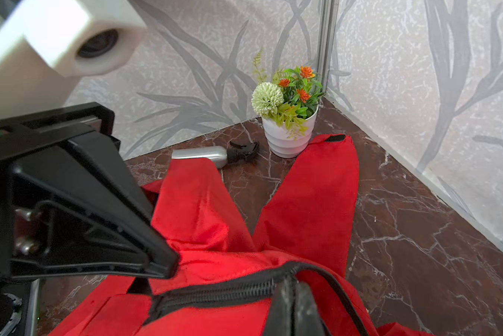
Prompt: Report fingertip-to-flower pot located at <289, 133> range.
Response: 43.4 centimeters

